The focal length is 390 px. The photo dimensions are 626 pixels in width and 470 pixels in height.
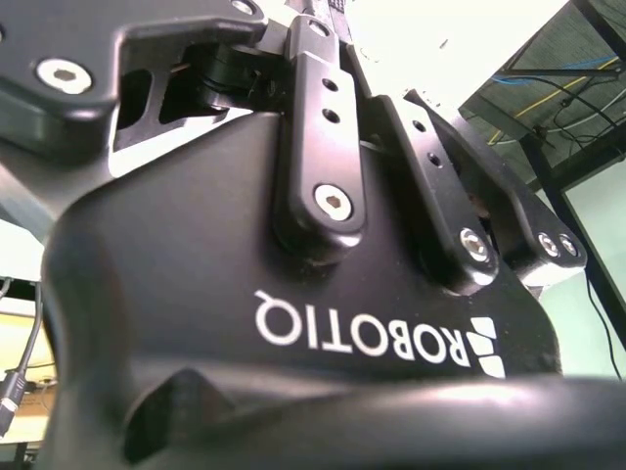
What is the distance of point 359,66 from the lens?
131 millimetres

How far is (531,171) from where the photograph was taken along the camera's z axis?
1.45 meters

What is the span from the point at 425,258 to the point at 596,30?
4.261ft

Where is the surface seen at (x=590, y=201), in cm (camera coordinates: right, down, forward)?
(91.4, -10.6, 125.2)

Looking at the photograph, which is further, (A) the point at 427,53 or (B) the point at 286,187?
(A) the point at 427,53

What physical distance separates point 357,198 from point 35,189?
6.0 centimetres

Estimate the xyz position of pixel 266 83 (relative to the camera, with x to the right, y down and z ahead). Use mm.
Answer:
(-14, -48, 125)

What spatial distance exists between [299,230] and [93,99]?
0.138ft

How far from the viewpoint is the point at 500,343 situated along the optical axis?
83 mm

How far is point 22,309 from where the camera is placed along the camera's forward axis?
0.90 m

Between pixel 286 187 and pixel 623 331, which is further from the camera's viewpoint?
pixel 623 331

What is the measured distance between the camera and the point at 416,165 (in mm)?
98

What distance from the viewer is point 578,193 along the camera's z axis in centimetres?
125.9

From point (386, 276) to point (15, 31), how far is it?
0.08 metres

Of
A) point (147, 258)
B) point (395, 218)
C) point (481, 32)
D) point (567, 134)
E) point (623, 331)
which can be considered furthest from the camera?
point (567, 134)

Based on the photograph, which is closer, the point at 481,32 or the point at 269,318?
the point at 269,318

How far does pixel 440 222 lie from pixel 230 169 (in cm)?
4.7

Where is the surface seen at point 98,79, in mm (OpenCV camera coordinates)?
(-38, -27, 69)

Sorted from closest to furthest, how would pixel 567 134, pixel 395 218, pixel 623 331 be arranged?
pixel 395 218 < pixel 623 331 < pixel 567 134

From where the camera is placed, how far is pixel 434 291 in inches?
3.30

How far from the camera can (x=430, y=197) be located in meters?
0.09

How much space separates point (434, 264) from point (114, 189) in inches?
2.58

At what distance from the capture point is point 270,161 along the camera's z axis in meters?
0.09
